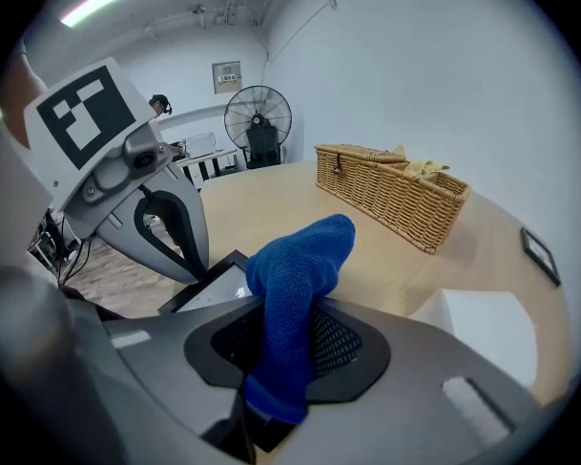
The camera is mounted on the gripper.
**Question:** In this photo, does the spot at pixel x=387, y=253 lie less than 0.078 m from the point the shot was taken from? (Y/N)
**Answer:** N.

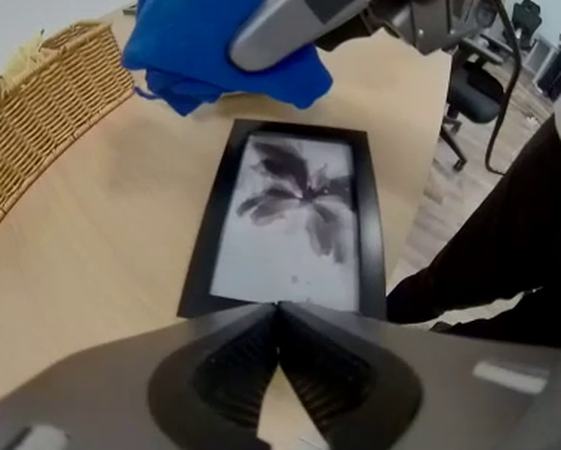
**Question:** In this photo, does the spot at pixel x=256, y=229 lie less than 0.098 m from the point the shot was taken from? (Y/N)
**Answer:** N.

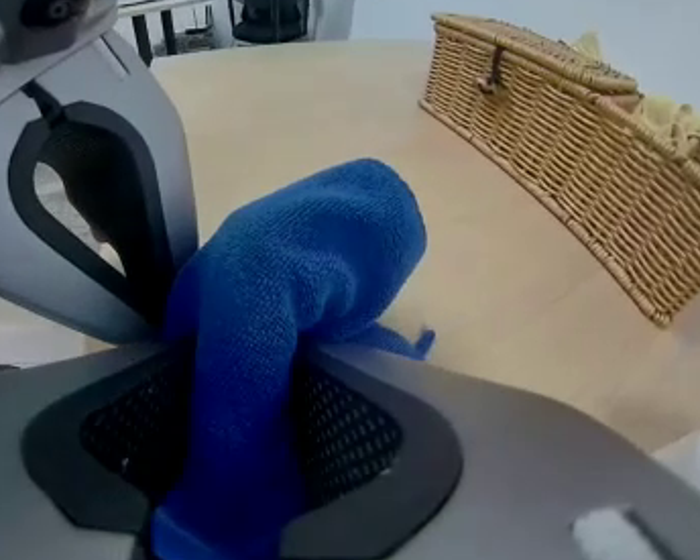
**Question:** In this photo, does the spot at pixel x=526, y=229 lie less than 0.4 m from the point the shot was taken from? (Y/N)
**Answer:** Y.

